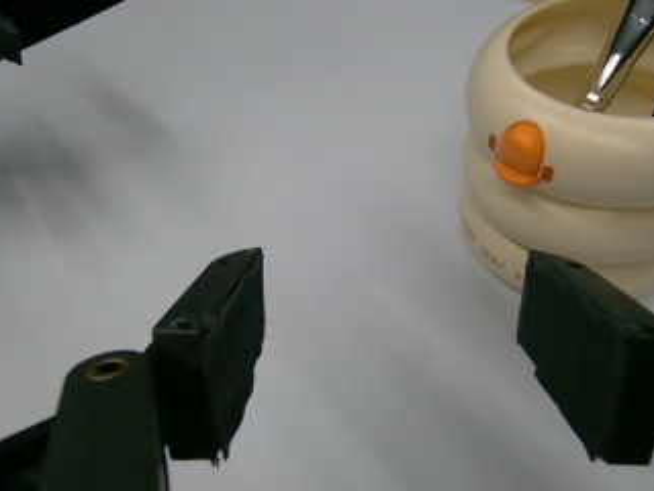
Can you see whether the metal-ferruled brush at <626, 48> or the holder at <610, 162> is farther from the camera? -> The metal-ferruled brush
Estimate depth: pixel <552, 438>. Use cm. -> 16.6cm
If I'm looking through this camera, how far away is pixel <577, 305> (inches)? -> 3.1in
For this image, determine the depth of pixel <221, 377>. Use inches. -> 2.9in
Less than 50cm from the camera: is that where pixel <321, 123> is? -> Yep
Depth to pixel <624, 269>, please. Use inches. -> 6.5in
